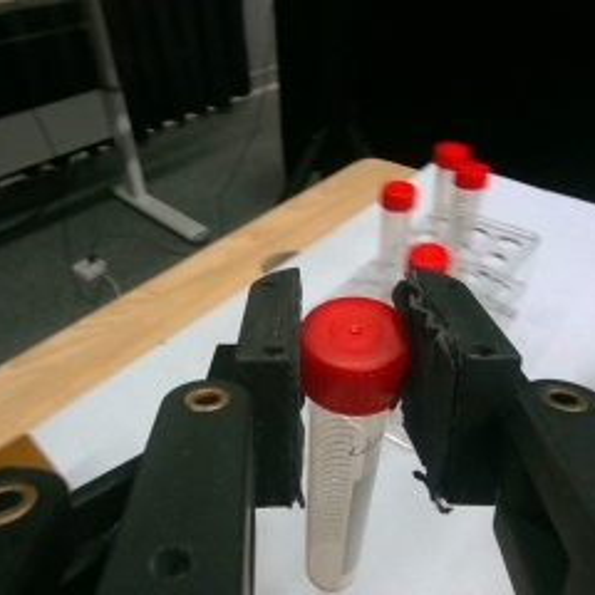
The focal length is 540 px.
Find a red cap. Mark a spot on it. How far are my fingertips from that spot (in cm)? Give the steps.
Where the fingertips would meet: at (348, 334), depth ≈ 11.4 cm
Red cap: at (355, 348), depth ≈ 8.3 cm
Ahead = object depth − fingertip depth = 8.3 − 11.4 = -3.1 cm
Right of the fingertips ≈ -0.1 cm
Down from the fingertips ≈ 0.0 cm
Total distance = √(ahead² + right² + down²) = √((-3.1)² + (-0.1)² + 0.0²) = 3.1 cm
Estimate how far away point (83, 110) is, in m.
1.629
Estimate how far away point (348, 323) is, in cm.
8.7
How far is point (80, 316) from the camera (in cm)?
140.2
